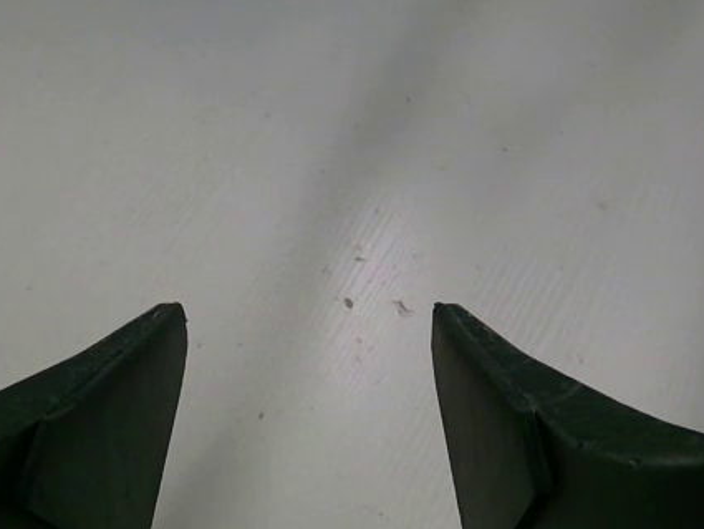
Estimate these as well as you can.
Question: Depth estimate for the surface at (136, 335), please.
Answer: It's roughly 11.8 centimetres from the lens.

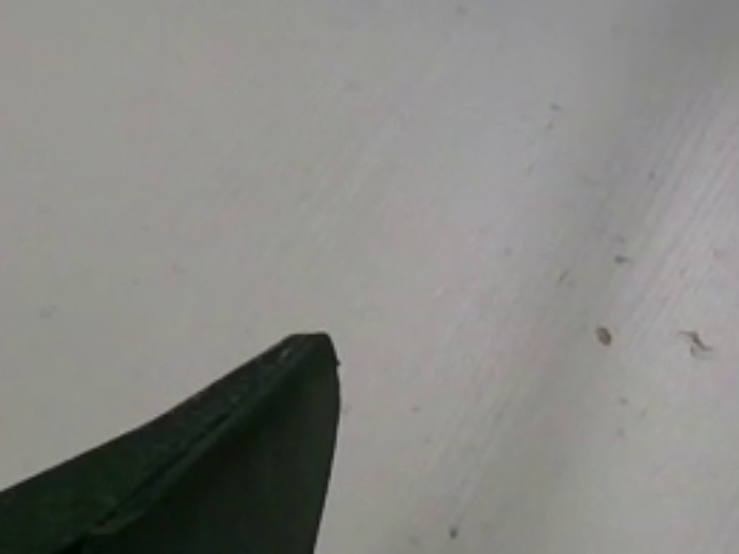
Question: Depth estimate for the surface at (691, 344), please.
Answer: It's roughly 31.7 centimetres from the lens.

